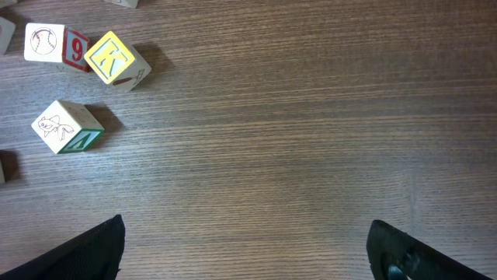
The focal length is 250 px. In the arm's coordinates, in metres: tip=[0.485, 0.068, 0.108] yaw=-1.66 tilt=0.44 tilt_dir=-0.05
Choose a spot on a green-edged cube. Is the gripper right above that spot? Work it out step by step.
Green-edged cube: pixel (67, 127)
Spot straight below the gripper: (249, 182)
Error right in the picture ≈ -0.137 m
Error up in the picture ≈ 0.045 m
Picture right, in the arm's axes = (cos(yaw), sin(yaw)) = (cos(-1.66), sin(-1.66)) = (-0.089, -0.996)
Picture up, in the arm's axes = (-sin(yaw), cos(yaw)) = (0.996, -0.089)
Move = error right × picture right + error up × picture up = -0.137 × (-0.089, -0.996) + 0.045 × (0.996, -0.089) = (0.057, 0.132) m
New position = tip + move = (0.485, 0.068) + (0.057, 0.132) = (0.542, 0.200) m
Distance to move = √(0.057² + 0.132²) = 0.144 m
Lined up (within 0.02 m)? 0.144 ≥ 0.02, so no
